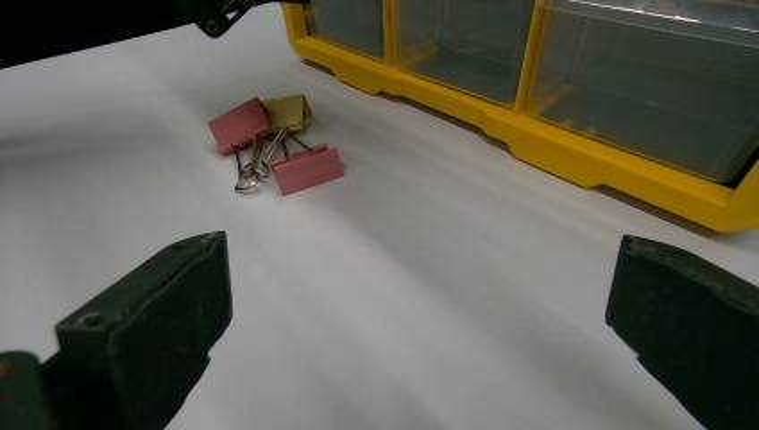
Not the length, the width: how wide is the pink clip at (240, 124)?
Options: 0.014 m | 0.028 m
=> 0.028 m
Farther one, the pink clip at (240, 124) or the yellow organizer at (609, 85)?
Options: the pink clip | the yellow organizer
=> the pink clip
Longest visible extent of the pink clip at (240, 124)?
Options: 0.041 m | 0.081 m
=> 0.041 m
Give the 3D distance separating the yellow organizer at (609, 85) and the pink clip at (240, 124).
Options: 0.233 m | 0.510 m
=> 0.233 m
